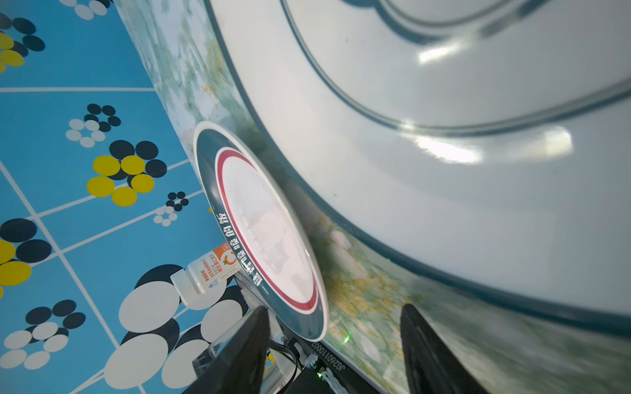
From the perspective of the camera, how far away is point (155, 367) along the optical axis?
14.82 inches

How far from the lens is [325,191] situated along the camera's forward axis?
8.5cm

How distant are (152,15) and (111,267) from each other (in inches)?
13.46

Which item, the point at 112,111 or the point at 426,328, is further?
the point at 112,111

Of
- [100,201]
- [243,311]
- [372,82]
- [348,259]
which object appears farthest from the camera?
[243,311]

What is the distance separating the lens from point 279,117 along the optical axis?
0.091m

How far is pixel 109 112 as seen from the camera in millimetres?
327

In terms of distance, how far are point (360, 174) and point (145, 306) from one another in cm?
46.9

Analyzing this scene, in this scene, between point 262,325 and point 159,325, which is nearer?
point 262,325

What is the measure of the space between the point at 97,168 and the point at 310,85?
1.353ft

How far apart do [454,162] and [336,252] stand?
88 millimetres

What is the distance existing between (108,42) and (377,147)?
46.9 cm

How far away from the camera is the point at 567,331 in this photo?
0.201 feet

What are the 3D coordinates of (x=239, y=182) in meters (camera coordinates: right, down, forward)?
(-0.083, -0.007, 0.196)

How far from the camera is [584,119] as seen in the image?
4.2 cm

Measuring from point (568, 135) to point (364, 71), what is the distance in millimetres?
50

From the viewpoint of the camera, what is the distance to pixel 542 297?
0.046 meters

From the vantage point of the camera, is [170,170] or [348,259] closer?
[348,259]

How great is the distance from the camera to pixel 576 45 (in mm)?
40

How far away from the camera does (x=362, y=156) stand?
76 millimetres

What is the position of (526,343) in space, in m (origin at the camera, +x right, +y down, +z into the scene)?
(0.062, 0.046, 0.071)

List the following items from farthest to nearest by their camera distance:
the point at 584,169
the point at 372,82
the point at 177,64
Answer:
the point at 177,64
the point at 372,82
the point at 584,169

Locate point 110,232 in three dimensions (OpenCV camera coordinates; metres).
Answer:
(-0.337, 0.058, 0.332)
